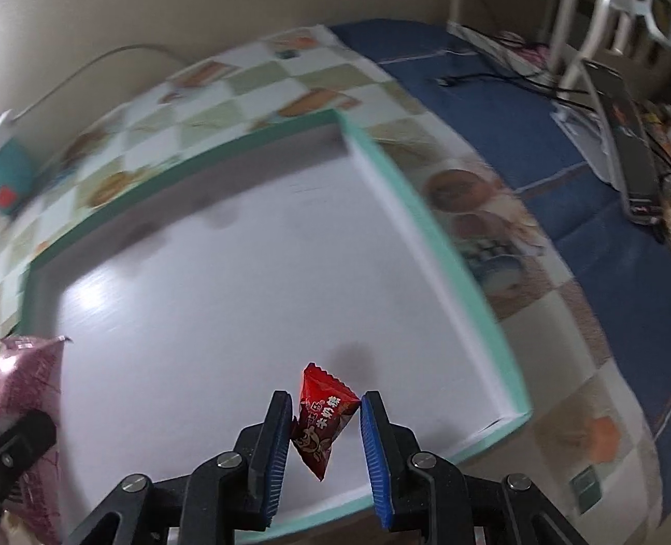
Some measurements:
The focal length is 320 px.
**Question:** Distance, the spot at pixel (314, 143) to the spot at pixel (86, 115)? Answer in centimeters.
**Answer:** 36.8

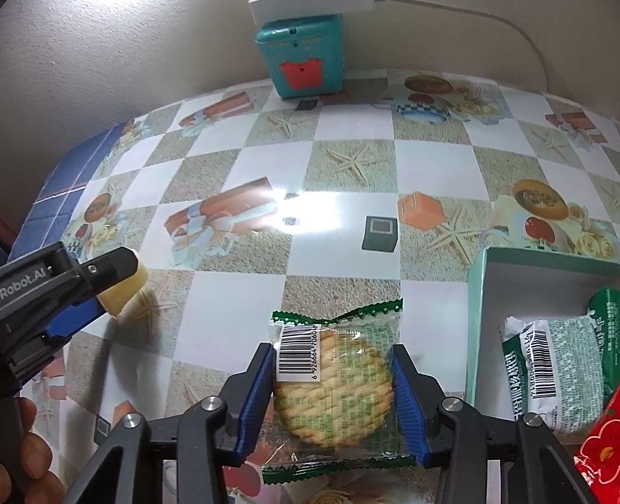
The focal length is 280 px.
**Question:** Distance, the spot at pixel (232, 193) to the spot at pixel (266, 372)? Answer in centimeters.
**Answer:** 14.8

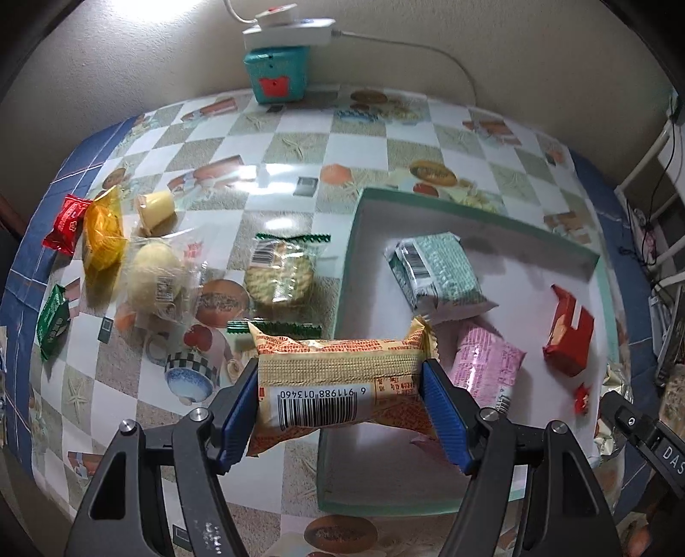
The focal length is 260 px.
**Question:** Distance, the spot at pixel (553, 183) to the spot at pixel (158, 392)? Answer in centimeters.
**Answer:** 51.5

